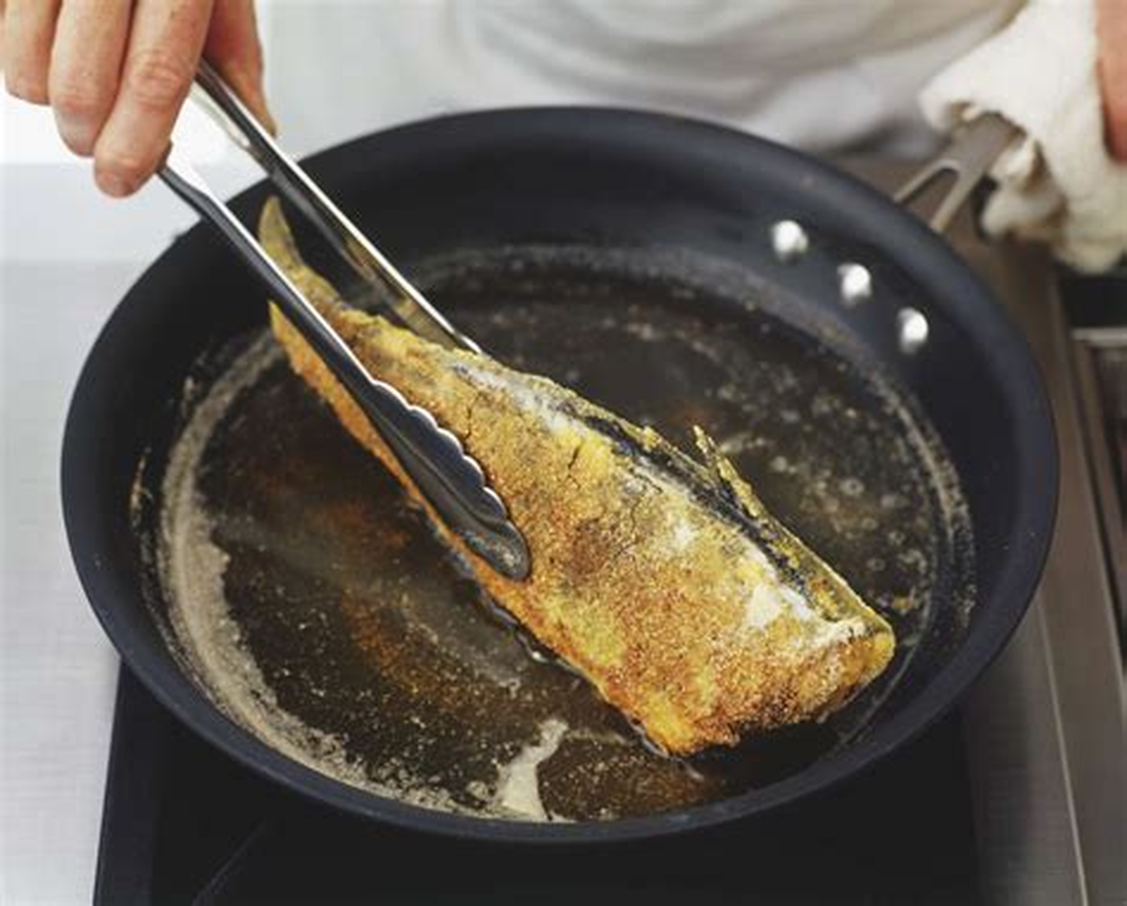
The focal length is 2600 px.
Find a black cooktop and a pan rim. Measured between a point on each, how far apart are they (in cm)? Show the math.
Black cooktop: at (374, 864), depth ≈ 75.6 cm
Pan rim: at (669, 821), depth ≈ 70.5 cm
Offset in the image plane ≈ 8.6 cm
Depth offset = 75.6 - 70.5 = 5.1 cm
Distance = √(offset in the image plane² + depth offset²) = √(8.6² + 5.1²) = 10.0 cm
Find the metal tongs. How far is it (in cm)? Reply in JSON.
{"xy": [393, 291], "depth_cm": 85.0}
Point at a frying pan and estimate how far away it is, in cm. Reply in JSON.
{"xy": [597, 208], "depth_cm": 91.1}
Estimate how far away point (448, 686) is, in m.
0.786
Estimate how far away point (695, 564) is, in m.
0.755
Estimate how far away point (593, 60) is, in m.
0.989
